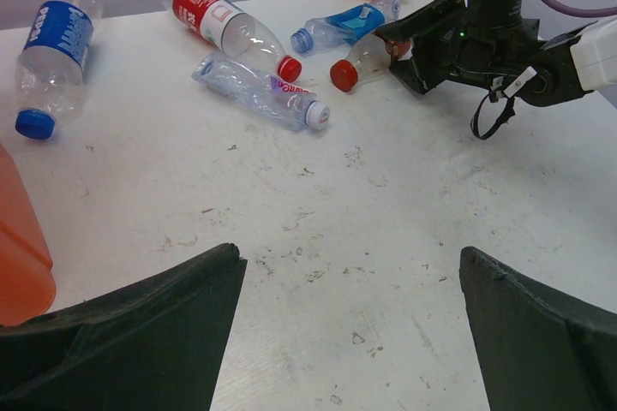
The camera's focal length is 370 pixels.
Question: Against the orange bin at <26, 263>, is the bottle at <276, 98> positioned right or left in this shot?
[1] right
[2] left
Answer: 1

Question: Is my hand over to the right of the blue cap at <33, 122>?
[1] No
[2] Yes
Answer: 2

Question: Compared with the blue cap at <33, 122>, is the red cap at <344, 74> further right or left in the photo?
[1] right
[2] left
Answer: 1

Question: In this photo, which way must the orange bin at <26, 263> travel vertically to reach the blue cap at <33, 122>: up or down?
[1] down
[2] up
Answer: 2

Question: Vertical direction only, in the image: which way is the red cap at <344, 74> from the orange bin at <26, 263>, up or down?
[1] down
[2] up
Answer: 2

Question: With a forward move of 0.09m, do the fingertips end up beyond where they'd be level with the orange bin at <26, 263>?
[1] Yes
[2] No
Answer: 1

